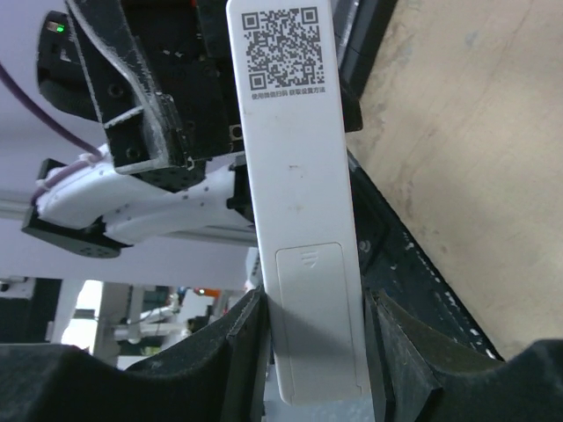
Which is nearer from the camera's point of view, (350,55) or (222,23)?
(222,23)

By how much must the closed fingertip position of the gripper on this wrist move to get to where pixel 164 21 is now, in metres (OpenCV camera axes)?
(-0.073, -0.125, 0.055)

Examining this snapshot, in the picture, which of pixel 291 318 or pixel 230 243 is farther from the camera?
pixel 230 243

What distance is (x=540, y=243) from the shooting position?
0.23 meters

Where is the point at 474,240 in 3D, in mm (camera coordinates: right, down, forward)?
(153, 23, 286)

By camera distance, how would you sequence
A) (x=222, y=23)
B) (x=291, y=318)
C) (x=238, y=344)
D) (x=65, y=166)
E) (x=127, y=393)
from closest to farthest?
(x=127, y=393), (x=238, y=344), (x=291, y=318), (x=222, y=23), (x=65, y=166)

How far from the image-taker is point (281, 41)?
0.417 feet

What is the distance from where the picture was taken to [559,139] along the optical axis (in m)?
0.23

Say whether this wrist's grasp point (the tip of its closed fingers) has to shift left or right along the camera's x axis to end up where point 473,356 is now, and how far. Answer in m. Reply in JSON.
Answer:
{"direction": "right", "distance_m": 0.022}

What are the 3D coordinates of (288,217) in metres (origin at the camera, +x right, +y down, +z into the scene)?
(0.003, 0.002, 0.133)

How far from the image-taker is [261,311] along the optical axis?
11.8 centimetres

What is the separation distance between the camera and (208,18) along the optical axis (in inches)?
7.92

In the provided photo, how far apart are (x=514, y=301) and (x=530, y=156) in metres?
0.10

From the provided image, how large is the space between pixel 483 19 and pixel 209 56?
0.808 ft

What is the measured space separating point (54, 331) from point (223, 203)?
0.98 meters

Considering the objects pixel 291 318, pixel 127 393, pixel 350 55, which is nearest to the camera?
pixel 127 393

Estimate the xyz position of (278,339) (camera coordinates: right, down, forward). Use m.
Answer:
(-0.001, 0.046, 0.137)

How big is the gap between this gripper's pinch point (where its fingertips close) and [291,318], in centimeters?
1.8

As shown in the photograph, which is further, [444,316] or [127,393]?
[444,316]

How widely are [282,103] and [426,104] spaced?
29.4cm

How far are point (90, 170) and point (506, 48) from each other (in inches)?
15.69

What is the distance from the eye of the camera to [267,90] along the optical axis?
12.9 cm

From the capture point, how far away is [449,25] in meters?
0.35

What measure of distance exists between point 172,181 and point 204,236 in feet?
1.58

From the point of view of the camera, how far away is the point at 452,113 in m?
0.33

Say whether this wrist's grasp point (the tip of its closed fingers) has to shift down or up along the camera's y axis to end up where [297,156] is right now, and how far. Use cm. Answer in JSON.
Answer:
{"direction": "up", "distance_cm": 4.7}

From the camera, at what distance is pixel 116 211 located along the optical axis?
487 millimetres
